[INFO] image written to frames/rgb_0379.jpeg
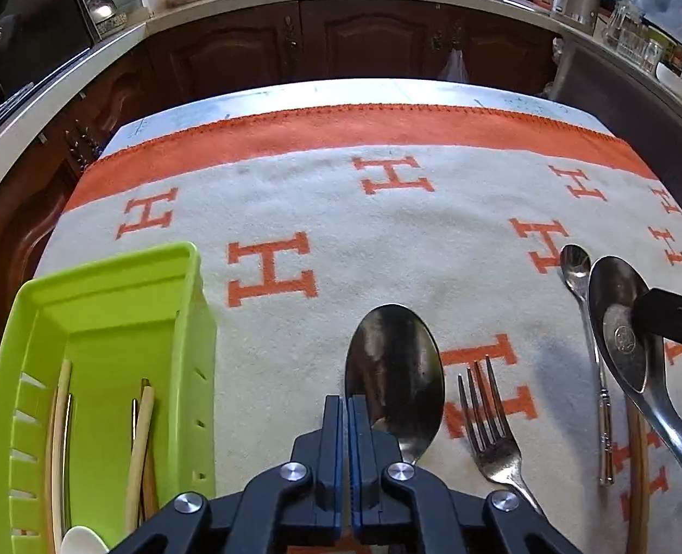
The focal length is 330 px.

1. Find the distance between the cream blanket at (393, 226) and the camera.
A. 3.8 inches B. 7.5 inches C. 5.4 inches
B. 7.5 inches
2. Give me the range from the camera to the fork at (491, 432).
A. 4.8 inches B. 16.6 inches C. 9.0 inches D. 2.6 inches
A. 4.8 inches
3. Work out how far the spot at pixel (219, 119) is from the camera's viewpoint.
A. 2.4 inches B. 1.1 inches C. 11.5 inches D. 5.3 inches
C. 11.5 inches
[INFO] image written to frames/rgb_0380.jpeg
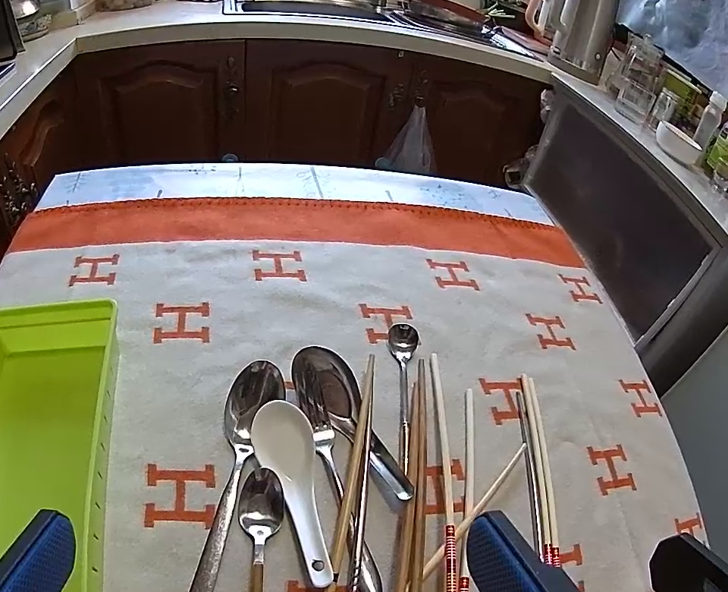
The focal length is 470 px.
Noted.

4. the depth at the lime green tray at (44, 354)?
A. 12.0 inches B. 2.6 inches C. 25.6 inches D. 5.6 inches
A. 12.0 inches
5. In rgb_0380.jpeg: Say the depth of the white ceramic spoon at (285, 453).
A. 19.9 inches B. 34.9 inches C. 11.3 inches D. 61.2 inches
C. 11.3 inches
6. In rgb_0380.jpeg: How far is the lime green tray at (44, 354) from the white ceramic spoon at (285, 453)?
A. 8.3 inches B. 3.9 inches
A. 8.3 inches
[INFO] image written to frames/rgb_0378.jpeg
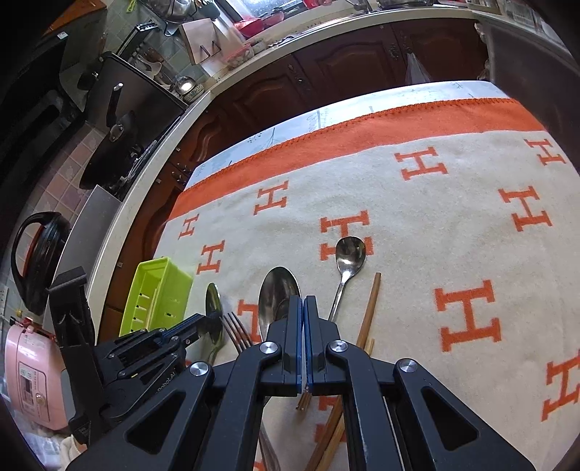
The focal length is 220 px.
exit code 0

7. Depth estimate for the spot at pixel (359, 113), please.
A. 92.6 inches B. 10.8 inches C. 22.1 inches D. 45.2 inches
B. 10.8 inches
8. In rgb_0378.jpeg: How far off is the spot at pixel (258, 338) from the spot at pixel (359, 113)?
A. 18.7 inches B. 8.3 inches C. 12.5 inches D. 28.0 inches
C. 12.5 inches
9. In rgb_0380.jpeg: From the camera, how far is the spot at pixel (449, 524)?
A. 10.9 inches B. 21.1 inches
A. 10.9 inches
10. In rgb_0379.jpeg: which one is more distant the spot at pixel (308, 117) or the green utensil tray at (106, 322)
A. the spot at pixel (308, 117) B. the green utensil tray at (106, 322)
A. the spot at pixel (308, 117)
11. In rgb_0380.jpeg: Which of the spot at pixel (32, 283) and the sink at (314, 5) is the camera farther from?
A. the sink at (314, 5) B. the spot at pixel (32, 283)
A. the sink at (314, 5)
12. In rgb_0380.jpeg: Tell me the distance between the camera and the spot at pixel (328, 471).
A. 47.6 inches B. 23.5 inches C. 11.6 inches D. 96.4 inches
C. 11.6 inches
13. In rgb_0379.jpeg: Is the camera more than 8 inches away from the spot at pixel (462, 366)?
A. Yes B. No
B. No
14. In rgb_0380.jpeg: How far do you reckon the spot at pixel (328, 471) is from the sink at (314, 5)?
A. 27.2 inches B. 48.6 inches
B. 48.6 inches
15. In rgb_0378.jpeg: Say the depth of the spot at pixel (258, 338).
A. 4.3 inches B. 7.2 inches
B. 7.2 inches
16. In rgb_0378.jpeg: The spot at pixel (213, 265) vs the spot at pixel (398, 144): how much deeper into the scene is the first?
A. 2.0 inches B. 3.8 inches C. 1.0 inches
A. 2.0 inches
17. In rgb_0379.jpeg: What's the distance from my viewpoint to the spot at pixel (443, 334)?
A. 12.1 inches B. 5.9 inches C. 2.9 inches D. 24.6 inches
B. 5.9 inches
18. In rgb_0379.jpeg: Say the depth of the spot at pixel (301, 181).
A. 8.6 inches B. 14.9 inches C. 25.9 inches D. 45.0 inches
A. 8.6 inches
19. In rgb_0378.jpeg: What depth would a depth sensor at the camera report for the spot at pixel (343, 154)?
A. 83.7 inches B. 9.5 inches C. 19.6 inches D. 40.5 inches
B. 9.5 inches
